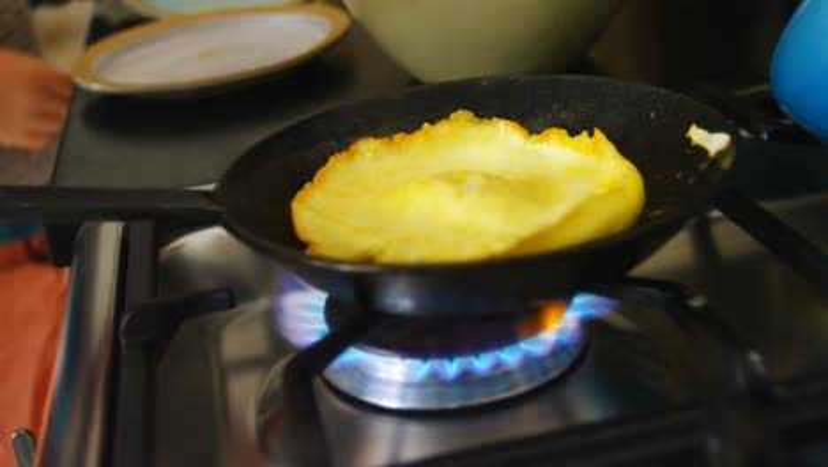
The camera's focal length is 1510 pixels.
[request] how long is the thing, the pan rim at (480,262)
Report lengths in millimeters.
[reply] 229 mm.
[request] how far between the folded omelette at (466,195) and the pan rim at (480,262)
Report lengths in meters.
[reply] 0.083 m.
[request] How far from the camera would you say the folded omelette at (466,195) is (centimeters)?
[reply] 72.6 cm.
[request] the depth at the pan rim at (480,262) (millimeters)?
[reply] 649 mm.
